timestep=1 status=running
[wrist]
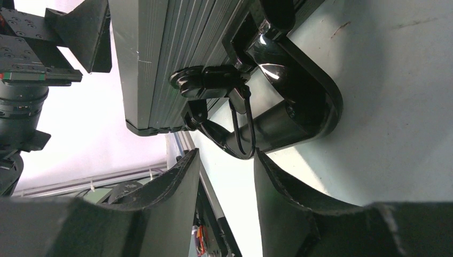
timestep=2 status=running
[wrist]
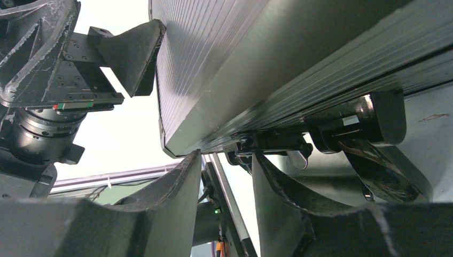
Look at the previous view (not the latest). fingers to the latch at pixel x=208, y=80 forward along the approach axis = 1.2 inches.
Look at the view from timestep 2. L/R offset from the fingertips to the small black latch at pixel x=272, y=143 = Right: 1.1 inches.
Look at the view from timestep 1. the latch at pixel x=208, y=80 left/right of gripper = Left.
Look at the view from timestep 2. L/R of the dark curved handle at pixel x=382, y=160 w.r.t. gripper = Right.
